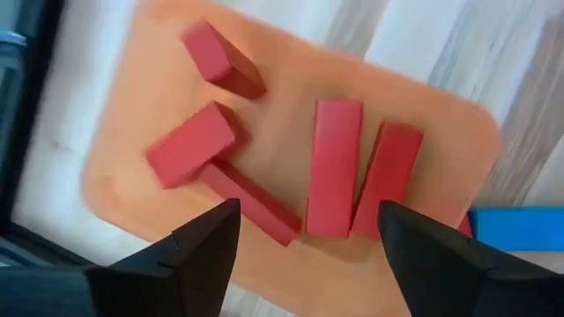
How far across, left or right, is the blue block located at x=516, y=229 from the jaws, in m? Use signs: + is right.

+0.132

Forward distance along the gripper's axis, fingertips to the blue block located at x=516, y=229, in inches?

2.0

